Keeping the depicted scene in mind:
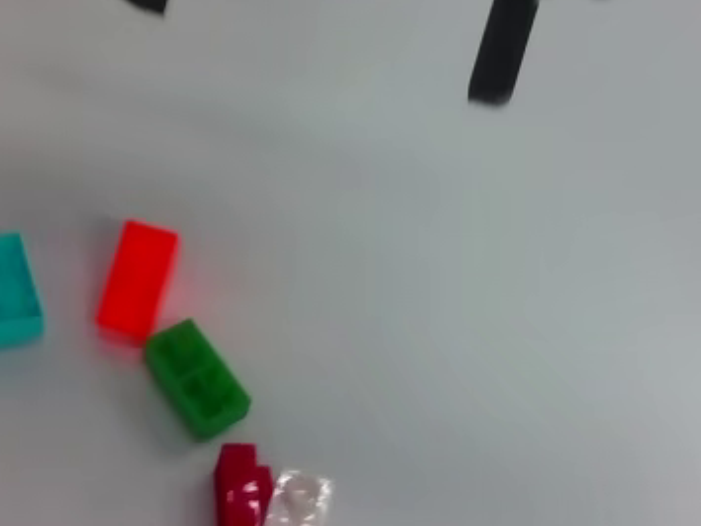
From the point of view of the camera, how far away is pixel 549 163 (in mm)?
425

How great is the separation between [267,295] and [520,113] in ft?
0.429

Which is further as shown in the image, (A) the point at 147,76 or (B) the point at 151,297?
(A) the point at 147,76

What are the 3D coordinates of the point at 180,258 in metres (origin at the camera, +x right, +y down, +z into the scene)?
(-0.052, -0.002, 0.364)

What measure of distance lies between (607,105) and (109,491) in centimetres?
24.1

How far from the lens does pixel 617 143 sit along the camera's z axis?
1.438ft

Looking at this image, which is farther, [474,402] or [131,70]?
[131,70]

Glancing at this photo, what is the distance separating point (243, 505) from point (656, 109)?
23.8 centimetres

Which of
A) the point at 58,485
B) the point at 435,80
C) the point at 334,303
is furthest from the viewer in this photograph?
the point at 435,80

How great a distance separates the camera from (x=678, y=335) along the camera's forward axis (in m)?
0.387

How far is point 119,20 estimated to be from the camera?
42.3cm

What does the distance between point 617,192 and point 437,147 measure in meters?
0.065

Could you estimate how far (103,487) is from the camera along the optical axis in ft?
1.024

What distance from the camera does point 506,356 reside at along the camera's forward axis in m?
0.367

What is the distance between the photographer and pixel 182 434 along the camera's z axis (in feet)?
1.073

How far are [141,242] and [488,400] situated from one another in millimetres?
112

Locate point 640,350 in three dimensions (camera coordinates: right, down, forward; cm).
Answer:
(9.1, 2.8, 38.0)

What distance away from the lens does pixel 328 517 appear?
32.1 cm

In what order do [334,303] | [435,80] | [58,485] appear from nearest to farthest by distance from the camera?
[58,485] → [334,303] → [435,80]

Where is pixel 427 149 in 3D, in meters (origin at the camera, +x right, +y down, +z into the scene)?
(0.027, -0.039, 0.416)

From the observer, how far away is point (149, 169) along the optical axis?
15.11 inches

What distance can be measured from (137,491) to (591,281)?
16.5 cm

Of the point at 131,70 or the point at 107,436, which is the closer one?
the point at 107,436
